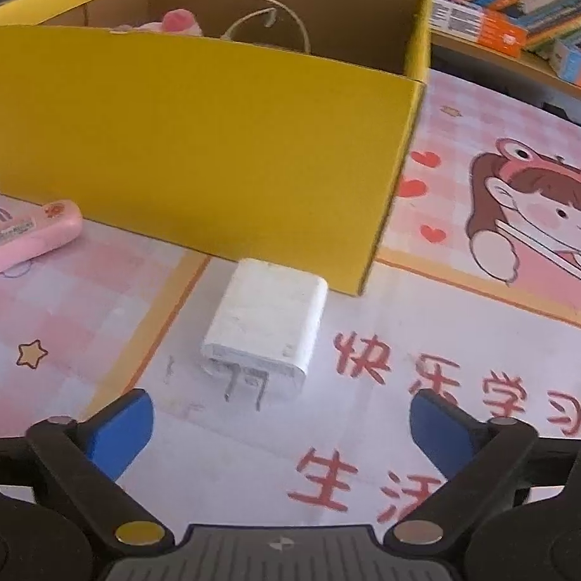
Q: In the real world, how wide is the white plug adapter at pixel (263,329) in m? Roughly is fine.
A: 0.04 m
Q: How far is the yellow cardboard box at pixel (215,146) from me, looking through this camera in m? Roughly is fine.
A: 0.19 m
